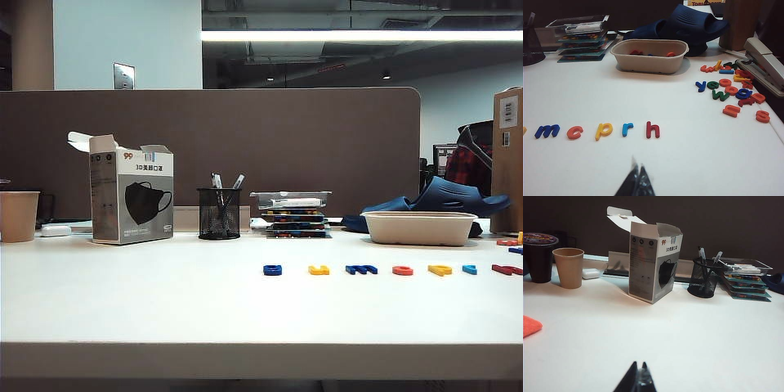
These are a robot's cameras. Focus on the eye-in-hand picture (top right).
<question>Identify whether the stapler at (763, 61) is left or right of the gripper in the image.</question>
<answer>Right.</answer>
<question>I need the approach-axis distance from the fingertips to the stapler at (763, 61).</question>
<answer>~298 millimeters.</answer>
